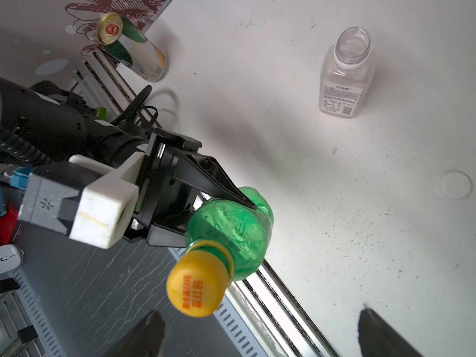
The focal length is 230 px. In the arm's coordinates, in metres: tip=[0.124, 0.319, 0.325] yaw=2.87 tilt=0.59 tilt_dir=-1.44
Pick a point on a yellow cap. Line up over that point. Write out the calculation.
Yellow cap: pixel (199, 280)
Spot straight below the gripper: (308, 236)
Error right in the picture ≈ -0.033 m
Error up in the picture ≈ 0.011 m, after correcting for the viewing angle (in raw pixels, the point is below the landing spot)
Picture right, in the arm's axes = (cos(yaw), sin(yaw)) = (cos(2.87), sin(2.87)) = (-0.963, 0.268)
Picture up, in the arm's axes = (-sin(yaw), cos(yaw)) = (-0.268, -0.963)
Move = error right × picture right + error up × picture up = -0.033 × (-0.963, 0.268) + 0.011 × (-0.268, -0.963) = (0.029, -0.019) m
Goal = tip + move = (0.124, 0.319) + (0.029, -0.019) = (0.153, 0.300) m
Distance to move = √(0.029² + (-0.019)²) = 0.035 m
Already lined up (within 0.02 m)? 0.035 ≥ 0.02, so no
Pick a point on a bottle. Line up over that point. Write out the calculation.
Bottle: pixel (228, 234)
Spot straight below the gripper: (308, 236)
Error right in the picture ≈ -0.039 m
Error up in the picture ≈ 0.027 m
Picture right, in the arm's axes = (cos(yaw), sin(yaw)) = (cos(2.87), sin(2.87)) = (-0.963, 0.268)
Picture up, in the arm's axes = (-sin(yaw), cos(yaw)) = (-0.268, -0.963)
Move = error right × picture right + error up × picture up = -0.039 × (-0.963, 0.268) + 0.027 × (-0.268, -0.963) = (0.030, -0.036) m
Goal = tip + move = (0.124, 0.319) + (0.030, -0.036) = (0.154, 0.283) m
Distance to move = √(0.030² + (-0.036)²) = 0.047 m
Already lined up (within 0.02 m)? 0.047 ≥ 0.02, so no
